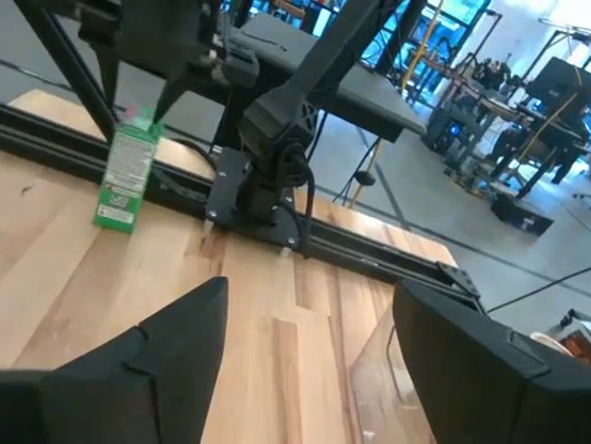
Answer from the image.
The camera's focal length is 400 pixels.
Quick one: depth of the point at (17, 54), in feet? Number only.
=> 8.2
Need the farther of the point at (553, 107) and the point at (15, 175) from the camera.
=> point at (553, 107)
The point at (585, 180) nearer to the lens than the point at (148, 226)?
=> No.
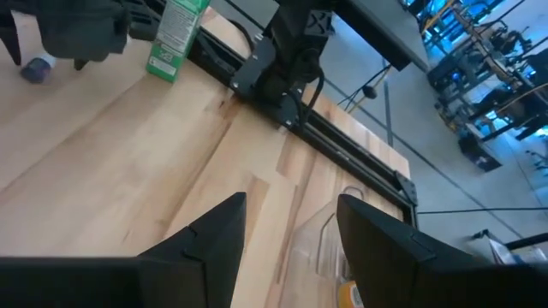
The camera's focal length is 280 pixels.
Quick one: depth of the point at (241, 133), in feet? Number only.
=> 1.4
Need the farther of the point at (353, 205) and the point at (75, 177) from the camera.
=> point at (75, 177)
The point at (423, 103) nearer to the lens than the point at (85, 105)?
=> No.
